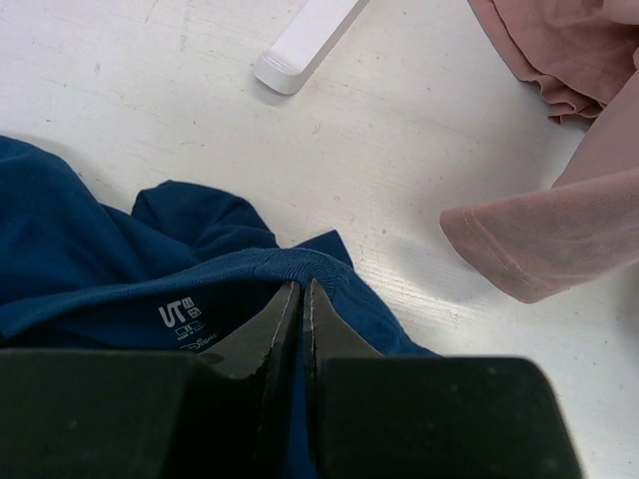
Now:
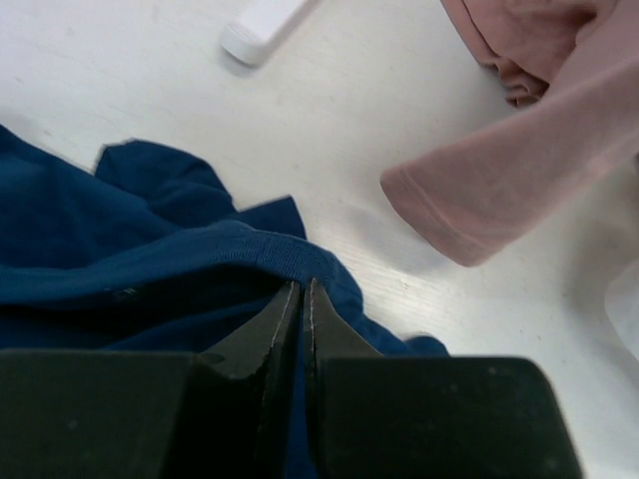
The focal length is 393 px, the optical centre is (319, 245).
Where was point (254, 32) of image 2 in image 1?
[288, 60]
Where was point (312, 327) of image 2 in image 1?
on the gripper
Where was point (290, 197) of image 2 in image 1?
[334, 230]
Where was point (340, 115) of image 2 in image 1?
[380, 141]
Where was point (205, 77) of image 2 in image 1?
[238, 108]
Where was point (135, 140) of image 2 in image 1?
[171, 181]
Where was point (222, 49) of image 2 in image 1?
[255, 79]
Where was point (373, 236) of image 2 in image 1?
[421, 266]
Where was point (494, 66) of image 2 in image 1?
[536, 82]
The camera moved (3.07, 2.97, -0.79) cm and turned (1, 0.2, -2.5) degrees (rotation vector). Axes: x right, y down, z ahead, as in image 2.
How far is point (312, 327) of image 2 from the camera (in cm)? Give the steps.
Same point in image 1: it moves with the camera, so can't triangulate
Depth ≈ 9.6 cm
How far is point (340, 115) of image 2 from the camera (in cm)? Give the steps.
Same point in image 1: (380, 141)
Lens distortion: small
Without the rotation = (380, 141) rotated by (-1, -0.2, 2.5) degrees = (383, 151)
Shift in x = 383 - 340 = 43 px
Pixels from centre = 383 - 319 = 64 px
Depth = (focal length × move right - pixels from centre × move ahead) / shift = (393 × 3.07 - 64 × (-0.79)) / 43 = (1206.51 - (-50.56)) / 43 = 1257.07 / 43 = 29.2 cm
